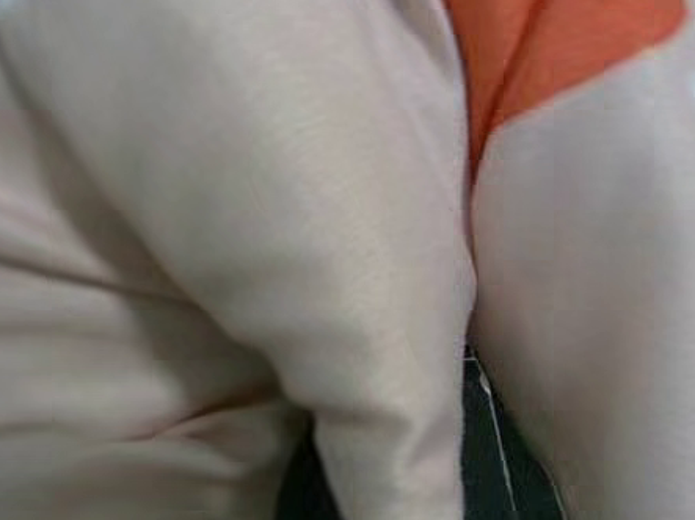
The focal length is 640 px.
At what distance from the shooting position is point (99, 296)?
3.56 inches

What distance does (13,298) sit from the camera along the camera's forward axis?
9.0 centimetres

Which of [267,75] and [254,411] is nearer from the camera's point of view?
[267,75]

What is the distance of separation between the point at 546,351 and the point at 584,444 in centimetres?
1.1

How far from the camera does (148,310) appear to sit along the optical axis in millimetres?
91

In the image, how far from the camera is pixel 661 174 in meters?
0.068

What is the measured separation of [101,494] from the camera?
0.090 metres

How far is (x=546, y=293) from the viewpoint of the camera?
74mm

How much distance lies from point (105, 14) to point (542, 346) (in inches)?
2.42

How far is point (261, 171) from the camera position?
0.206ft

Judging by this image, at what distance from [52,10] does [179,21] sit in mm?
18

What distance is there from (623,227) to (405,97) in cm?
3.0

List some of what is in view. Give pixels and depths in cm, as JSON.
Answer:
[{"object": "pillow fabric", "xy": [386, 379], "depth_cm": 6.2}]

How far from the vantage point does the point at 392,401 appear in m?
0.062

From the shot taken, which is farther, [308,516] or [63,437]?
[63,437]

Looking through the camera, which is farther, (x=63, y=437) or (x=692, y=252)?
(x=63, y=437)

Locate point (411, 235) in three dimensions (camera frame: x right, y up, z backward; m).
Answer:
(0.007, 0.003, -0.069)

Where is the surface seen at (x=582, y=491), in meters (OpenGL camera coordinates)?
(0.025, -0.025, -0.066)
